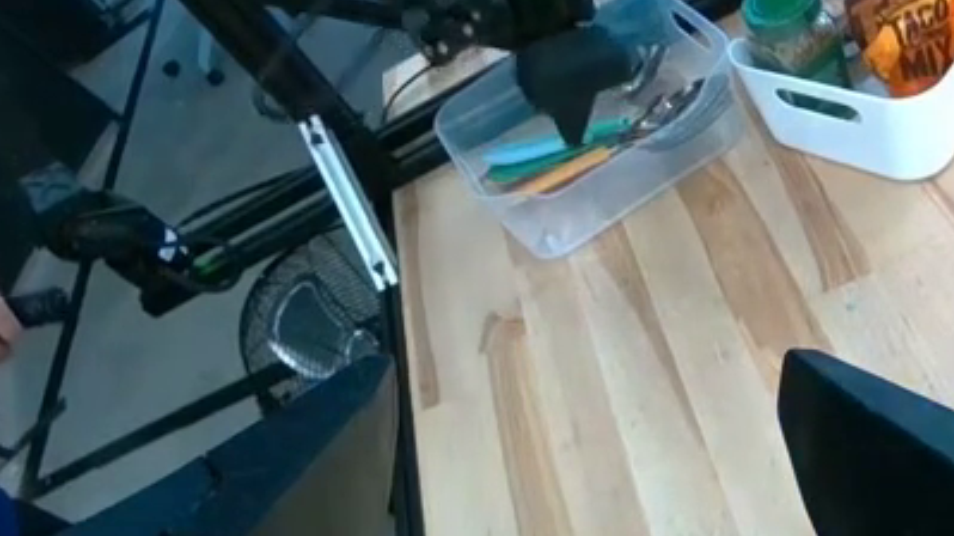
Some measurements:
Tell me the horizontal and vertical moves to align the end effector with the taco seasoning packet @ (909,5). [inches] -> right by 7.9 inches / up by 1.5 inches
what's the forward distance to the taco seasoning packet @ (909,5) from the fingertips along the approach axis
[inches] -> 14.2 inches
After going 7 inches forward, am I still short of the white bin @ (900,139)? True or false? -> true
